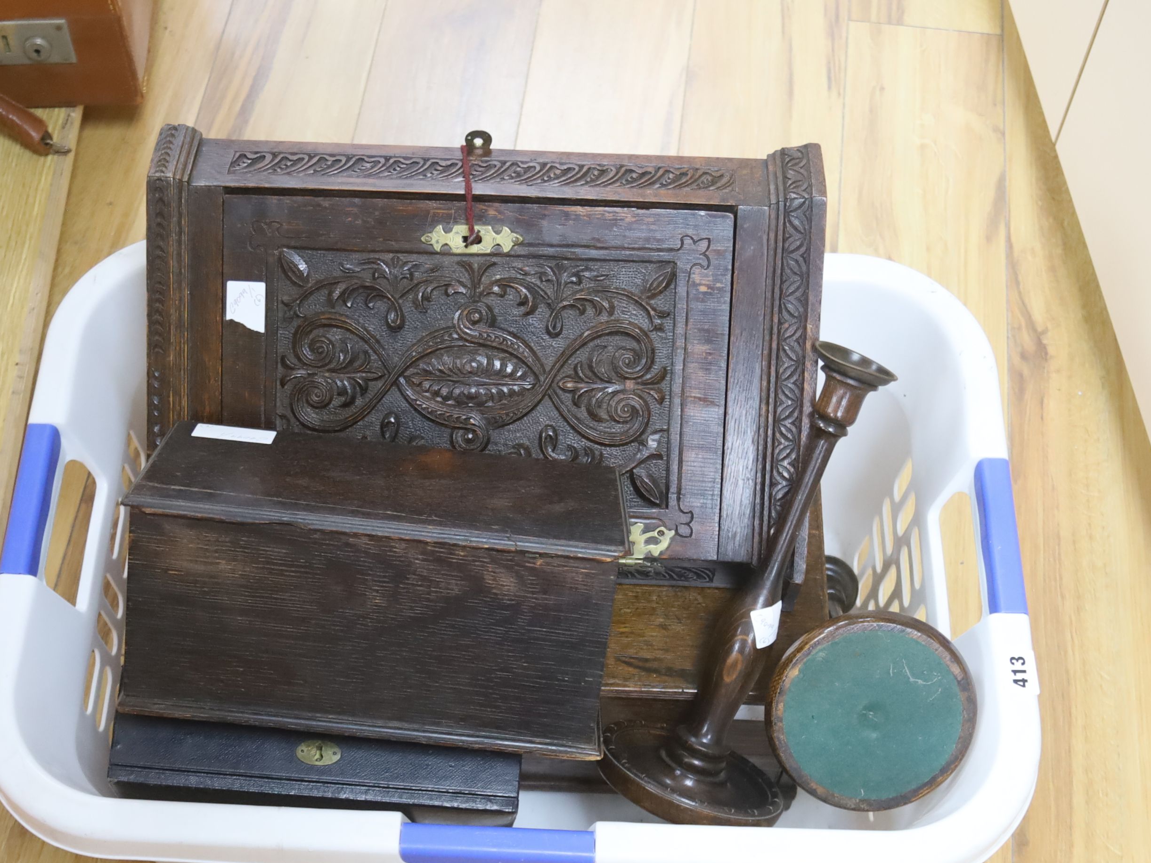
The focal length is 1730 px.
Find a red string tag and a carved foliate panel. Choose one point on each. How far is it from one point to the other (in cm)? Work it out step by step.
Red string tag: at (469, 212), depth: about 104.5 cm
Carved foliate panel: at (506, 342), depth: about 105.1 cm
Gap across the image: about 8.1 cm
Depth gap = 105.1 - 104.5 = 0.6 cm
Straight-line distance = sqrt(gap across the image^2 + depth gap^2) = sqrt(8.1^2 + 0.6^2) = 8.1 cm
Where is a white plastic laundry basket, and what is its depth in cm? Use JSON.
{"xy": [551, 829], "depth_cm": 94.5}
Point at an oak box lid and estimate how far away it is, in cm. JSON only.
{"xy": [386, 490], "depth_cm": 96.6}
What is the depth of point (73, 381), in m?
1.085
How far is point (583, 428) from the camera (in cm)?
105.3
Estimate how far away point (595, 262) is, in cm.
104.9
